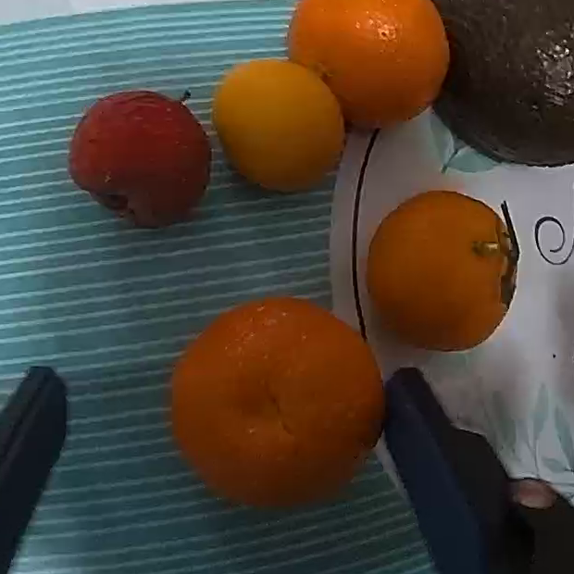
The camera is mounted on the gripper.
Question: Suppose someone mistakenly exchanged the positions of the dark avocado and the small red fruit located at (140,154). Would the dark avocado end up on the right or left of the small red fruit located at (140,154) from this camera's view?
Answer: Left

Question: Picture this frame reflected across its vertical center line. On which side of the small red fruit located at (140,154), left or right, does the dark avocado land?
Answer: Left

